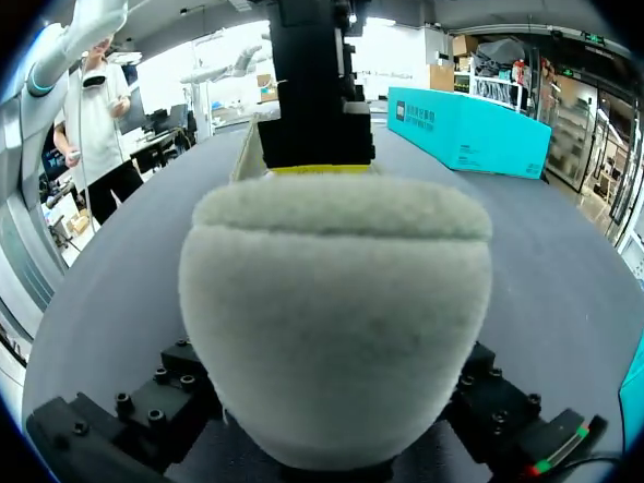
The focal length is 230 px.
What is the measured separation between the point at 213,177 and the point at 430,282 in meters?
0.415

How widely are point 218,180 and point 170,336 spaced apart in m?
0.287

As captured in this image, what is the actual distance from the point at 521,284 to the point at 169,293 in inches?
12.14

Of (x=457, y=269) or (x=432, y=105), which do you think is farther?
(x=432, y=105)

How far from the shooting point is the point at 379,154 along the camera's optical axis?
0.404 metres

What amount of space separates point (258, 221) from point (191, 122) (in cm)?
293.8

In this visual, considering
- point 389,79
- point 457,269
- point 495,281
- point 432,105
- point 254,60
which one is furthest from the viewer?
point 389,79

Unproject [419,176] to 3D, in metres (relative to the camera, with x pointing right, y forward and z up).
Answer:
(0.148, 0.319, 0.101)

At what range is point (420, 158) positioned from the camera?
38.7 cm

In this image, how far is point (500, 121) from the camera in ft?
0.904

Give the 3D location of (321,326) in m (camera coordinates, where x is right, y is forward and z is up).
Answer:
(0.000, 0.038, -0.015)

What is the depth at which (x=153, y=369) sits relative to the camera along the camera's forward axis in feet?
0.353

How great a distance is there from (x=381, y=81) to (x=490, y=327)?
4.275 metres

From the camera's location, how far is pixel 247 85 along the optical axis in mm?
3364

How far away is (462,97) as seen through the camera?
263 millimetres

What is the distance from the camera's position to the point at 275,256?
3.9 centimetres

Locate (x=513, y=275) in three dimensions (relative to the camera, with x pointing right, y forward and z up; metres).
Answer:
(0.173, 0.153, -0.029)

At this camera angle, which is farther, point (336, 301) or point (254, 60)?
point (254, 60)

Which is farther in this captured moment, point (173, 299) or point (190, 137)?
point (190, 137)

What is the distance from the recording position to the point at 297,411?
42mm

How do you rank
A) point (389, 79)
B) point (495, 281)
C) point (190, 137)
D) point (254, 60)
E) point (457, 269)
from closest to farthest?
point (457, 269) → point (495, 281) → point (254, 60) → point (190, 137) → point (389, 79)

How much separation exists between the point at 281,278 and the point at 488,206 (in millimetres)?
314

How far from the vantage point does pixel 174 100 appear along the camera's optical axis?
3.183m
